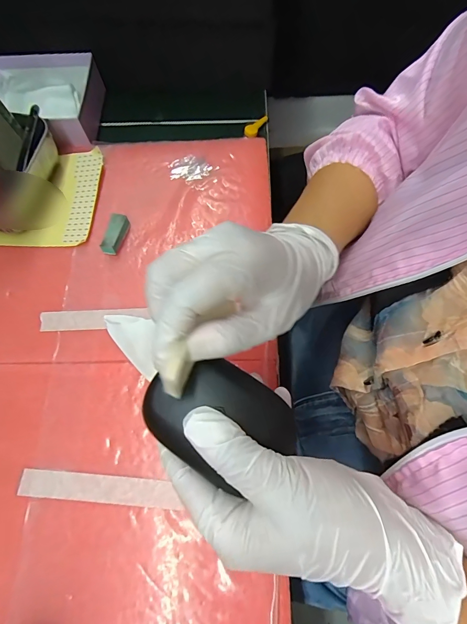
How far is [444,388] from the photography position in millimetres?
166

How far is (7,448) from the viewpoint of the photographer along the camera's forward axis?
27.0 centimetres

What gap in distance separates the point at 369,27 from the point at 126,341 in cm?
76.5

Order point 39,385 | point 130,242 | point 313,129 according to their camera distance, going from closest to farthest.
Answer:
point 39,385 → point 130,242 → point 313,129

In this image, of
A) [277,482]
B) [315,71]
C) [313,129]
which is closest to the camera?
[277,482]

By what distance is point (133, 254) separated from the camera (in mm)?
335

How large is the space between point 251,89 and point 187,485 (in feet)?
1.59

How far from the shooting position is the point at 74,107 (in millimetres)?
379

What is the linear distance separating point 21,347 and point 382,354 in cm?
30.6

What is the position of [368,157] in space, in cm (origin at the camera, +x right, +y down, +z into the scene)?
(11.3, -13.0, 27.5)

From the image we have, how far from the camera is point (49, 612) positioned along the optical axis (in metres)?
0.23

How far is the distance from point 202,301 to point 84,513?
0.21 metres

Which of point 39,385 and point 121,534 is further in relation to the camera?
point 39,385

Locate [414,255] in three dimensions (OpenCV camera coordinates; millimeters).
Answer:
(119, -37, 213)

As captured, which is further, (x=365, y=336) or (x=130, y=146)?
(x=130, y=146)

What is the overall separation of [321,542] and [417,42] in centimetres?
96.4

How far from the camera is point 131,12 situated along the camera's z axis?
33.8cm

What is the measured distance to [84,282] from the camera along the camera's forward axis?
322 mm

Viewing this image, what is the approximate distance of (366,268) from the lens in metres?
0.25

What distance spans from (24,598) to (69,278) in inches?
10.03

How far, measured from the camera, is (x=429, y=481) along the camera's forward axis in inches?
6.86

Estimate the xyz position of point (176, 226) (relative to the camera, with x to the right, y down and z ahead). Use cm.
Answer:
(-6.0, -8.9, 34.2)

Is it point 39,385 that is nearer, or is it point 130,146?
point 39,385
